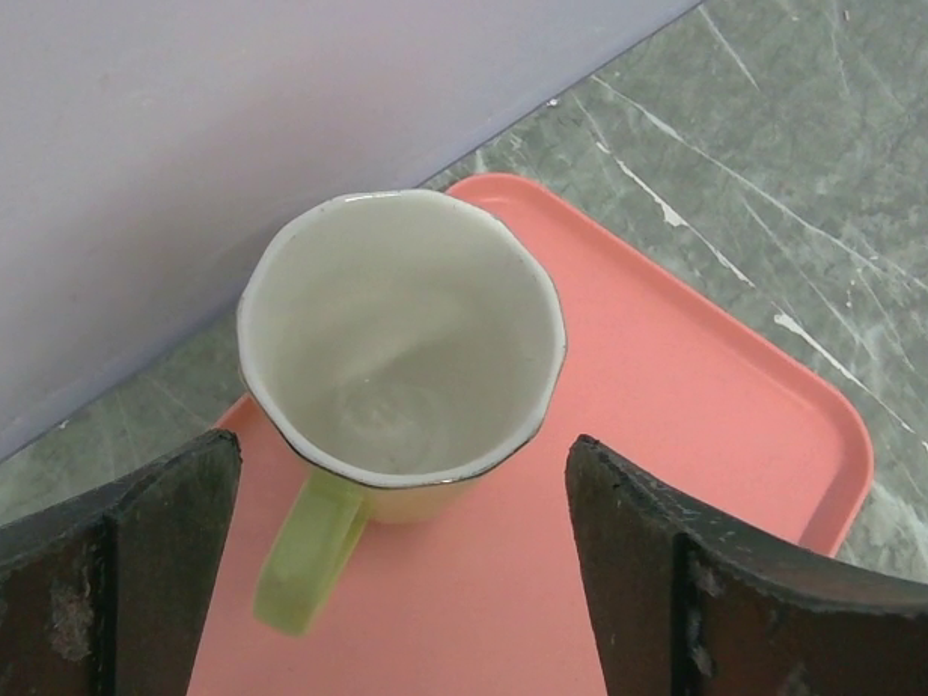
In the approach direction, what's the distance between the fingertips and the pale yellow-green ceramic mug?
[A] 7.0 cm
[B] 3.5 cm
[A] 7.0 cm
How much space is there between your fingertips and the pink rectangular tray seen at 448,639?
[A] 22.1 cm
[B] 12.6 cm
[B] 12.6 cm
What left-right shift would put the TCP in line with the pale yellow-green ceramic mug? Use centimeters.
1.2 cm to the right
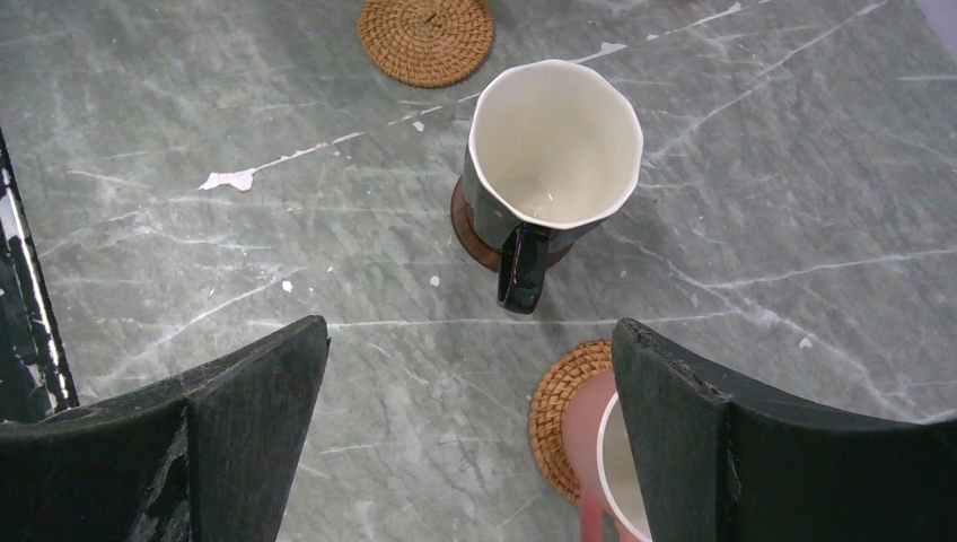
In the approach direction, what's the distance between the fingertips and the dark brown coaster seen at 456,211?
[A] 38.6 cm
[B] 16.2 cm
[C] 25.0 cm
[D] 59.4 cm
[B] 16.2 cm
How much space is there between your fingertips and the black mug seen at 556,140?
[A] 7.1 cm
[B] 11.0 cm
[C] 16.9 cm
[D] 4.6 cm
[C] 16.9 cm
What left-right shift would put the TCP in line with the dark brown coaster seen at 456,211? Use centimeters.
1.6 cm to the left
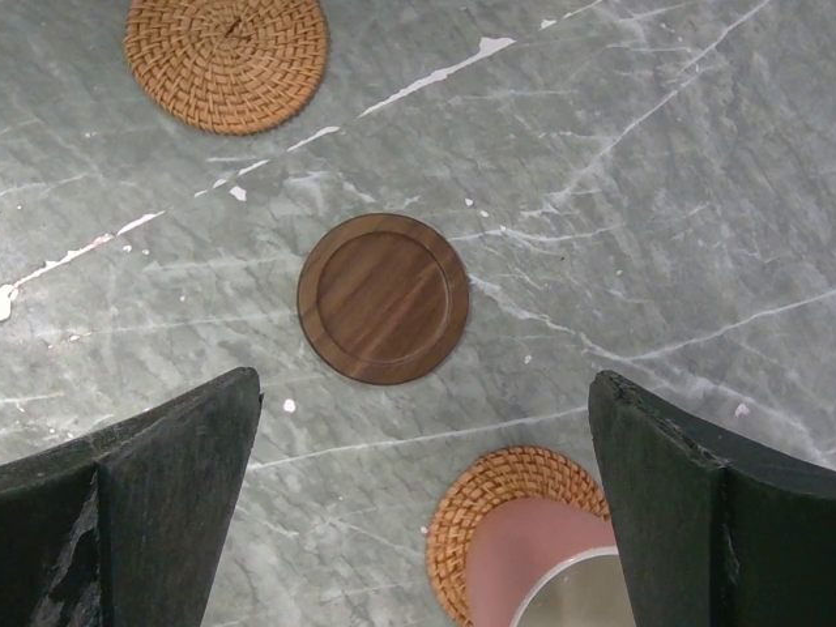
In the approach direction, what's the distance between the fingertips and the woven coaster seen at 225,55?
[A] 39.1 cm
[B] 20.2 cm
[B] 20.2 cm
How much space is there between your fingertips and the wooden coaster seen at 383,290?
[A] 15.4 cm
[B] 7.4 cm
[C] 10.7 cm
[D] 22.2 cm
[A] 15.4 cm
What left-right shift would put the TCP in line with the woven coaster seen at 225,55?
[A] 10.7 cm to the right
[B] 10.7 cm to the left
[B] 10.7 cm to the left
